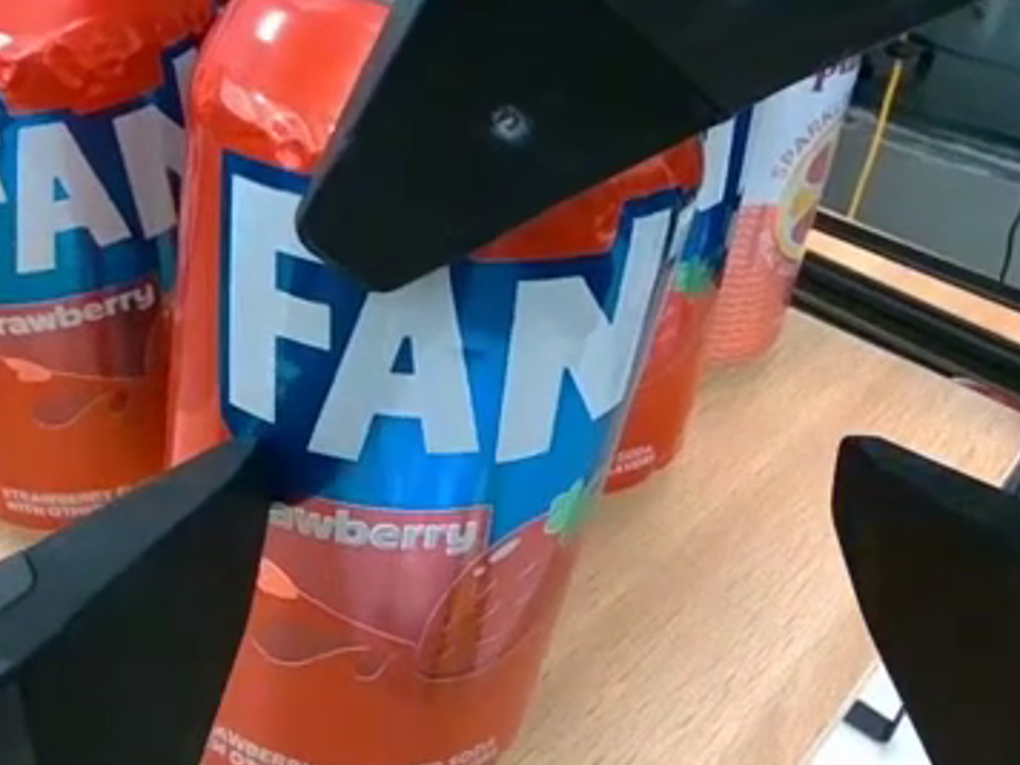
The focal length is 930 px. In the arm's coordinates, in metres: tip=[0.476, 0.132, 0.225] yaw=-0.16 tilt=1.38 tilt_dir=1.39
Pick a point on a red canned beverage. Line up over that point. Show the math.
Red canned beverage: at (434, 391)
Where the gripper would land: (543, 474)
Gap right in the picture: about -0.014 m
Gap up in the picture: about -0.001 m
Picture right, in the arm's axes = (cos(yaw), sin(yaw)) = (cos(-0.16), sin(-0.16)) = (0.987, -0.159)
Picture up, in the arm's axes = (-sin(yaw), cos(yaw)) = (0.159, 0.987)
Move = gap right * picture right + gap up * picture up = -0.014 * (0.987, -0.159) + (-0.001) * (0.159, 0.987) = (-0.014, 0.001) m
Goal = tip + move = (0.476, 0.132) + (-0.014, 0.001) = (0.462, 0.133) m
Distance to move = sqrt((-0.014)^2 + 0.001^2) = 0.014 m
Lined up before moving (within 0.02 m)? 0.014 < 0.02, so yes
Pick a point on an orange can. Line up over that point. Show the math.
Orange can: at (797, 127)
Where the gripper would land: (543, 474)
Gap right in the picture: about 0.069 m
Gap up in the picture: about 0.123 m
Picture right, in the arm's axes = (cos(yaw), sin(yaw)) = (cos(-0.16), sin(-0.16)) = (0.987, -0.159)
Picture up, in the arm's axes = (-sin(yaw), cos(yaw)) = (0.159, 0.987)
Move = gap right * picture right + gap up * picture up = 0.069 * (0.987, -0.159) + 0.123 * (0.159, 0.987) = (0.088, 0.110) m
Goal = tip + move = (0.476, 0.132) + (0.088, 0.110) = (0.564, 0.242) m
Distance to move = sqrt(0.088^2 + 0.110^2) = 0.141 m
Lined up before moving (within 0.02 m)? 0.141 >= 0.02, so no
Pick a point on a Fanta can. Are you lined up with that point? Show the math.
Fanta can: at (663, 399)
Where the gripper would land: (543, 474)
Gap right in the picture: about 0.039 m
Gap up in the picture: about 0.080 m
Picture right, in the arm's axes = (cos(yaw), sin(yaw)) = (cos(-0.16), sin(-0.16)) = (0.987, -0.159)
Picture up, in the arm's axes = (-sin(yaw), cos(yaw)) = (0.159, 0.987)
Move = gap right * picture right + gap up * picture up = 0.039 * (0.987, -0.159) + 0.080 * (0.159, 0.987) = (0.051, 0.073) m
Goal = tip + move = (0.476, 0.132) + (0.051, 0.073) = (0.527, 0.205) m
Distance to move = sqrt(0.051^2 + 0.073^2) = 0.089 m
Lined up (within 0.02 m)? 0.089 >= 0.02, so no
